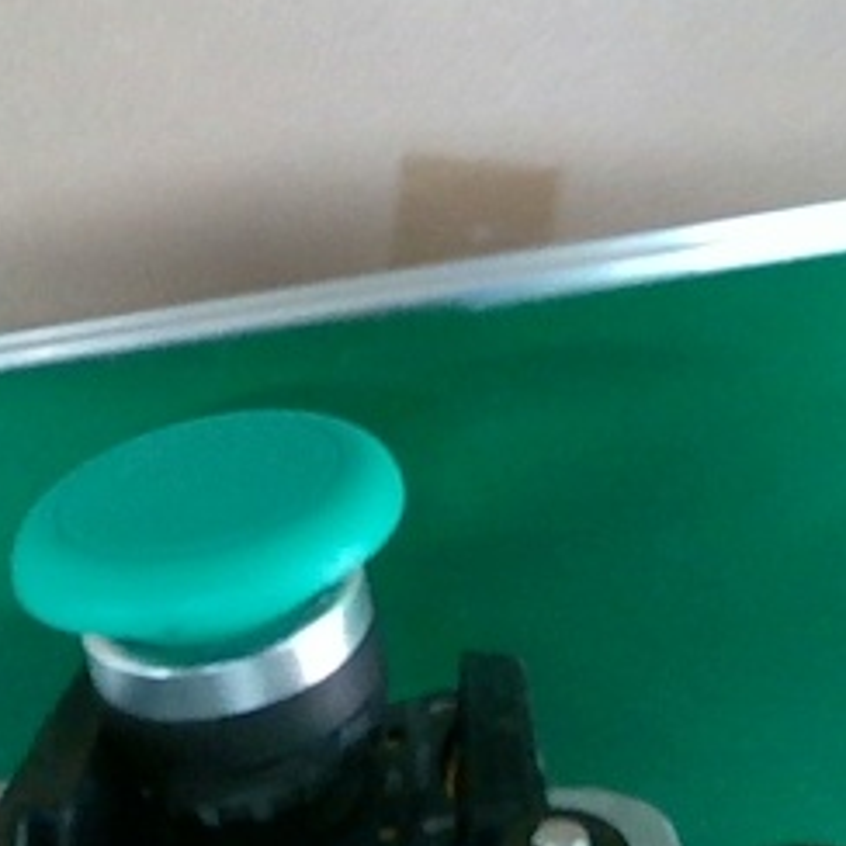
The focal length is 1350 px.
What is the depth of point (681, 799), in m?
0.187
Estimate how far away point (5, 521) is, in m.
0.187
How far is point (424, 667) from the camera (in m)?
0.186
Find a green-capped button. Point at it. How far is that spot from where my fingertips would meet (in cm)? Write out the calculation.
Where the fingertips would meet: pixel (308, 737), depth ≈ 16.4 cm
Green-capped button: pixel (192, 535), depth ≈ 13.5 cm
Forward = object depth - fingertip depth = 13.5 - 16.4 = -2.9 cm
Right of the fingertips ≈ -1.0 cm
Down from the fingertips ≈ -3.1 cm
Straight-line distance = √(forward² + right² + down²) = √((-2.9)² + (-1.0)² + (-3.1)²) = 4.4 cm
